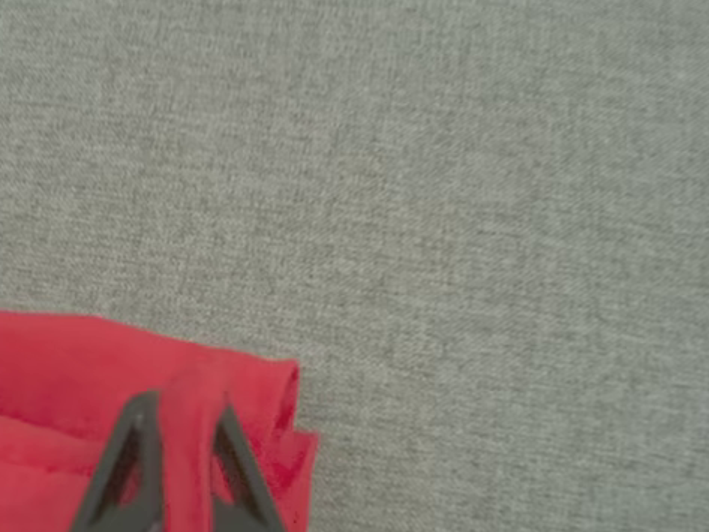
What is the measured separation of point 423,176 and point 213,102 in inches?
1.99

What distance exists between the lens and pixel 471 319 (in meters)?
0.167

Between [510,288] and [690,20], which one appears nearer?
[510,288]

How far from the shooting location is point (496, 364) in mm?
164

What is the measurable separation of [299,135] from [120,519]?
119 millimetres

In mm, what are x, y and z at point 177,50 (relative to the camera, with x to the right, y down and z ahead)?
(-42, -52, 182)

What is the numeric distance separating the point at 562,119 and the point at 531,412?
68 millimetres

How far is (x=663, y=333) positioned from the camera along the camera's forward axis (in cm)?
17.2

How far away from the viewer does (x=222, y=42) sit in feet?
0.603

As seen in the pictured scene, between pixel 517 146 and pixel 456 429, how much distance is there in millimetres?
66

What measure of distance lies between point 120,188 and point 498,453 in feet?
0.323

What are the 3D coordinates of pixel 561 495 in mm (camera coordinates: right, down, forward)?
(40, 45, 157)

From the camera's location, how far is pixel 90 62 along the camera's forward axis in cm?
17.7

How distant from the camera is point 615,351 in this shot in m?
0.169

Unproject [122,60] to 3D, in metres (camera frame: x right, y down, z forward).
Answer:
(-0.055, -0.050, 0.179)

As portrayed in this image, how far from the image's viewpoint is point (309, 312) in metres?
0.162

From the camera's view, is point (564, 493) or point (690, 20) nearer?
point (564, 493)

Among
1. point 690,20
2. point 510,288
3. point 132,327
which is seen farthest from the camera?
point 690,20

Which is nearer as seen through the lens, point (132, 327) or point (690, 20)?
point (132, 327)

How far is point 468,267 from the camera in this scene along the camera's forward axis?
171 mm

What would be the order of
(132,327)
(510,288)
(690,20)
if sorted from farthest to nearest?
(690,20) > (510,288) > (132,327)

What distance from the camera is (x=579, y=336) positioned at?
0.169 metres
